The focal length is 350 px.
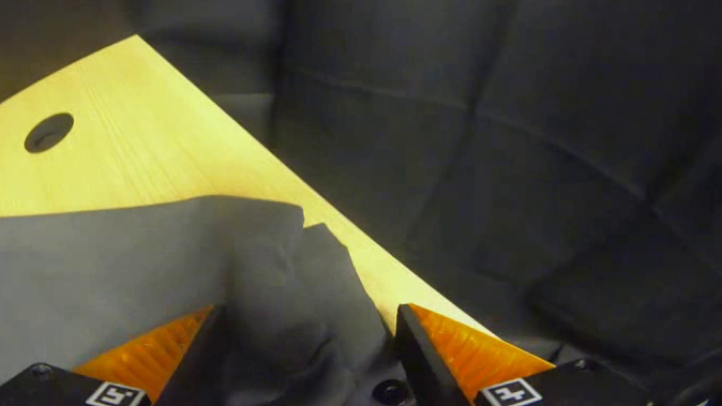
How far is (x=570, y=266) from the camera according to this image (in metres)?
0.474

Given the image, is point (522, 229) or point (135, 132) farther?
point (522, 229)

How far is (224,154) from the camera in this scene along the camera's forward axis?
9.23 inches

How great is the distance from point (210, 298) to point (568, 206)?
0.460 metres

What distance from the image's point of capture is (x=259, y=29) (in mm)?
422

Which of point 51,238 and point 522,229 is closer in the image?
point 51,238

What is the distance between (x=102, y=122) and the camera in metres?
0.233

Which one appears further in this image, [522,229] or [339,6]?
[522,229]

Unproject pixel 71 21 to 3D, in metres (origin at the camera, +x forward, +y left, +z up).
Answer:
(0.235, 0.330, 0.233)

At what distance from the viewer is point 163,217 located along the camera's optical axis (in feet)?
0.606

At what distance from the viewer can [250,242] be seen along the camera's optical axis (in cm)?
18.2

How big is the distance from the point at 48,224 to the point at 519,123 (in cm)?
48.3

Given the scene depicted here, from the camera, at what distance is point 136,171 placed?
0.704ft

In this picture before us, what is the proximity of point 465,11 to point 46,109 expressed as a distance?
480 millimetres

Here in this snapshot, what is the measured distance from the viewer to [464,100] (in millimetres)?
390

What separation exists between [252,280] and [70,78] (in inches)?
13.67

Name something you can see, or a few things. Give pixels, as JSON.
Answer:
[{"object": "buttoned cuff", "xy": [315, 351]}]

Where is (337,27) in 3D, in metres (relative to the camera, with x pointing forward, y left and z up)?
(0.377, 0.022, 0.248)
